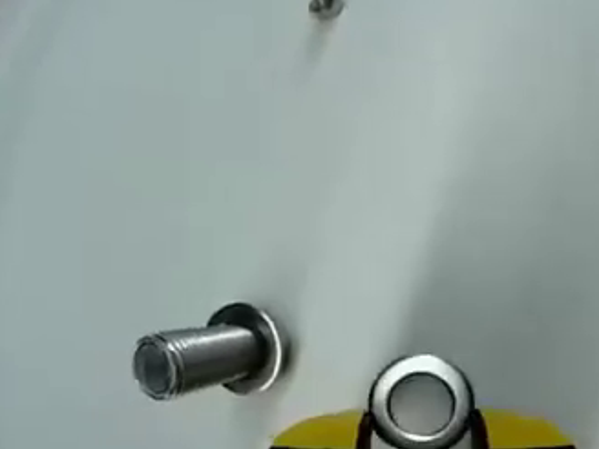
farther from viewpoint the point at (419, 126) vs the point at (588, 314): point at (419, 126)
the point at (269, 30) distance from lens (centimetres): 19.8
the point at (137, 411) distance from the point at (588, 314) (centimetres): 22.8
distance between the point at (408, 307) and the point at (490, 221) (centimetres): 4.8
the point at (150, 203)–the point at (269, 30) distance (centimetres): 11.2
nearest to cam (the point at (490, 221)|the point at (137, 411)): point at (490, 221)
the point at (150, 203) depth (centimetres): 20.1
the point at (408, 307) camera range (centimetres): 14.5
